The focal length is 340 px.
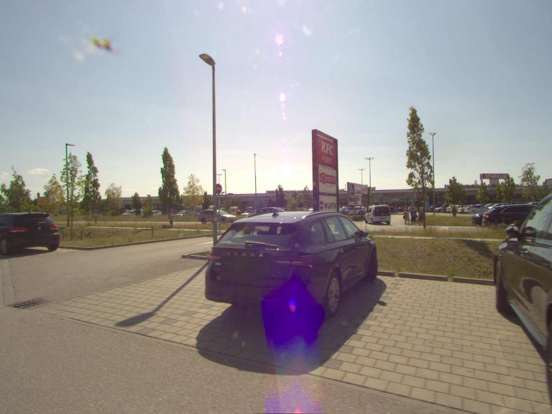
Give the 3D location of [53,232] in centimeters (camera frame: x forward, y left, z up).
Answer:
(1335, 859, -96)

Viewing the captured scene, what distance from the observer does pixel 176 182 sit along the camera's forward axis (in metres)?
30.6

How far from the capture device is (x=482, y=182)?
60.1 m

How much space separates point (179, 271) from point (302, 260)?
524cm

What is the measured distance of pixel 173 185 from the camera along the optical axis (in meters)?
29.8

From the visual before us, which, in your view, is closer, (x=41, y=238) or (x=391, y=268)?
(x=391, y=268)

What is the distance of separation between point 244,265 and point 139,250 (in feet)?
31.0

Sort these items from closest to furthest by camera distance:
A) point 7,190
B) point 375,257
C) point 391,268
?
point 375,257 → point 391,268 → point 7,190

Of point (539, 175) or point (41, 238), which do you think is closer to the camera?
point (41, 238)

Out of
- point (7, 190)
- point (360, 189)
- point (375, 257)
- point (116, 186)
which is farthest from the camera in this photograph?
point (116, 186)

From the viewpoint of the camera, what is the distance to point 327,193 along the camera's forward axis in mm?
14410

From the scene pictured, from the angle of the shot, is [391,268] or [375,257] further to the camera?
[391,268]

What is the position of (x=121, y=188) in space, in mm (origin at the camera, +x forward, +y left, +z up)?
(65047, 29058, 3405)

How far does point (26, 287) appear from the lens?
699cm

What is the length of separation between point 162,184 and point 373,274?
86.4 feet

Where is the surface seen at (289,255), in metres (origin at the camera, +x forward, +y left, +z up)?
(4.11, -0.17, -0.56)

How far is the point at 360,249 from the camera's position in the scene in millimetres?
5883

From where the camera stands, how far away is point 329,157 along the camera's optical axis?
14.8m

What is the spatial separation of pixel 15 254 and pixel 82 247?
211cm

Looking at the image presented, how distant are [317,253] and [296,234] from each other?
1.28 feet

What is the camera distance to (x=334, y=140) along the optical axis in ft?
49.6

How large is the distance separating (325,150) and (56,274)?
1033cm

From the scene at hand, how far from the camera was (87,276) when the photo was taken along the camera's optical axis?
800 cm
